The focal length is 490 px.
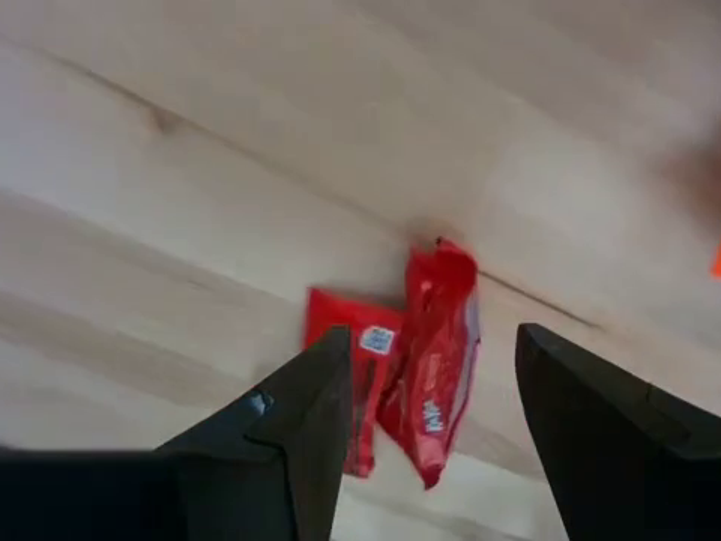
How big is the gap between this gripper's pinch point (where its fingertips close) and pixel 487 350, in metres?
0.068

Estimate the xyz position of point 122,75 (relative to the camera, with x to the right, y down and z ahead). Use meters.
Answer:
(-0.061, -0.050, 0.131)

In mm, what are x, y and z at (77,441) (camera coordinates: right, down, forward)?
(-127, 77, 232)

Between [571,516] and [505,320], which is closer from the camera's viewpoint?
[571,516]

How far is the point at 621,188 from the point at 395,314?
75 millimetres

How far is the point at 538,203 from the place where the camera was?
0.135 metres

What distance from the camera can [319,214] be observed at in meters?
0.147

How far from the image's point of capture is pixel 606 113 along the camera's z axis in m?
0.119

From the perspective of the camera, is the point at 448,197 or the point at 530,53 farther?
the point at 448,197

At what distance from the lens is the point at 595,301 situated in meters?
0.152

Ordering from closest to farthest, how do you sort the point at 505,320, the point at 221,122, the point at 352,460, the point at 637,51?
the point at 637,51 < the point at 221,122 < the point at 505,320 < the point at 352,460

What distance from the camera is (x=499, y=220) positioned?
5.52 inches

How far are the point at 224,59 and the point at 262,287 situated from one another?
0.235ft

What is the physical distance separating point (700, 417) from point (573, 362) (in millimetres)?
23

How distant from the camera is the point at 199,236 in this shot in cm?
15.7

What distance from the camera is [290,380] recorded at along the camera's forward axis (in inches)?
3.09

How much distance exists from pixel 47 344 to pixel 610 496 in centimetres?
20.0

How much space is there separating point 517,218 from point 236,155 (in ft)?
0.268

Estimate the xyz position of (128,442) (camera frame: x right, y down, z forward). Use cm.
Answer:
(-10.4, 7.7, 22.8)

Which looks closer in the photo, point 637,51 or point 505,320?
point 637,51

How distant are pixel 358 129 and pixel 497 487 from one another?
0.174m

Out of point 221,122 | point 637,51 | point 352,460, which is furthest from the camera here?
point 352,460

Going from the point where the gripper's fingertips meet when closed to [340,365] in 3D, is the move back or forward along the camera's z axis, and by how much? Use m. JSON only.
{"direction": "back", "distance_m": 0.022}

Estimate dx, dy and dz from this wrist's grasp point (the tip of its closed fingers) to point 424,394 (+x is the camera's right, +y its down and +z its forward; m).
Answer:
(0.000, 0.019, 0.040)

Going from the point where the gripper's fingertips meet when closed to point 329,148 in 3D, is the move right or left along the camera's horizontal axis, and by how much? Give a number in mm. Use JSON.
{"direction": "left", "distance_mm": 28}

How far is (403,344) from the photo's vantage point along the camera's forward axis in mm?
151

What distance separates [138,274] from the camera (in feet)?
0.556
